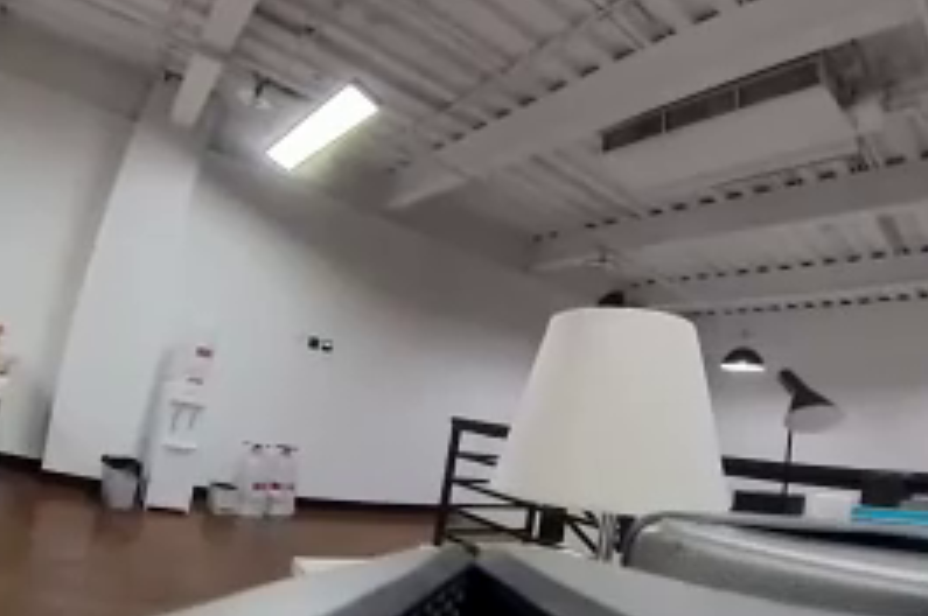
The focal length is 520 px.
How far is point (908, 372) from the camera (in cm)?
401.3
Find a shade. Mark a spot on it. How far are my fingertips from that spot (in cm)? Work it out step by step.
Where the fingertips would meet: at (490, 527), depth ≈ 11.0 cm
Shade: at (614, 411), depth ≈ 40.7 cm
Ahead = object depth − fingertip depth = 40.7 − 11.0 = 29.7 cm
Right of the fingertips ≈ 12.1 cm
Down from the fingertips ≈ 4.7 cm
Straight-line distance = √(ahead² + right² + down²) = √(29.7² + 12.1² + 4.7²) = 32.4 cm
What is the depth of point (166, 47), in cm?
295.9
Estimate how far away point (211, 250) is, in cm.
351.6
